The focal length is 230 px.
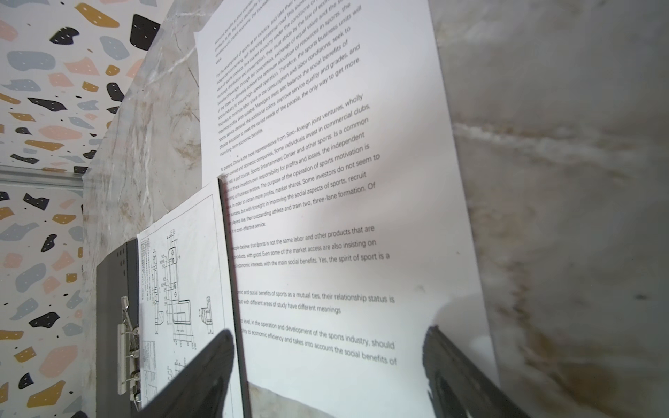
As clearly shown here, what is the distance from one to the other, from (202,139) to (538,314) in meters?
0.260

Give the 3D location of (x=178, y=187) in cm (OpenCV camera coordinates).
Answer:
(-16.3, -1.9, 25.3)

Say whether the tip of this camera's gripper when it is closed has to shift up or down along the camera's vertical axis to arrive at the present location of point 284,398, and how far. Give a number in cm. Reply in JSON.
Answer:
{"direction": "down", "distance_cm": 6.0}

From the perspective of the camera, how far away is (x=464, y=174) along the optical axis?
0.303 ft

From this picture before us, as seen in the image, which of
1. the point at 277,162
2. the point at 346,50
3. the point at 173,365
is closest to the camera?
the point at 346,50

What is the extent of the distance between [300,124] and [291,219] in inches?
2.20

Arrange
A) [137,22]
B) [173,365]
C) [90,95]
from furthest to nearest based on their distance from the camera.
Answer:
[90,95] > [137,22] > [173,365]

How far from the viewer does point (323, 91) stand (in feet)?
0.448

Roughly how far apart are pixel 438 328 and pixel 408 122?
0.082m

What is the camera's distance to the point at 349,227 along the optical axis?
12.2cm

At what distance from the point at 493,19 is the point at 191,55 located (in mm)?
276

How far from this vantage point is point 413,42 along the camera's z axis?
4.21 inches

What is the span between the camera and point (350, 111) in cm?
12.5

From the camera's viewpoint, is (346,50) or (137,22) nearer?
(346,50)

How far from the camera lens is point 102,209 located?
474mm

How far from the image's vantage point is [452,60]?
0.097m

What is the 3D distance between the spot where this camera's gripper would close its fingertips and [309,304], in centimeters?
4.2

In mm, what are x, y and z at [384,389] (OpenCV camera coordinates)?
(25, 79, 107)

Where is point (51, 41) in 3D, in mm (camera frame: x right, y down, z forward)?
(-398, -221, 334)

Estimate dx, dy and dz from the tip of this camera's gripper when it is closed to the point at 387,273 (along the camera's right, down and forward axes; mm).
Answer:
(28, -21, 14)

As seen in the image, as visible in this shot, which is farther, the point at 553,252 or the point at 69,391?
the point at 69,391

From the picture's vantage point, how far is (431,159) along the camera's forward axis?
0.100 metres

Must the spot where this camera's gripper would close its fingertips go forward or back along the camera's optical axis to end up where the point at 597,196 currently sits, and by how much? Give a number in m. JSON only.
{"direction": "back", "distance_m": 0.023}

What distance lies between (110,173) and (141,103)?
0.189 m

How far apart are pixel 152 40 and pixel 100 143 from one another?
29.1cm

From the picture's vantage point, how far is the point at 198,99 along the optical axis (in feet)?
0.767

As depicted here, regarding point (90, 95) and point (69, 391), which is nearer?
point (90, 95)
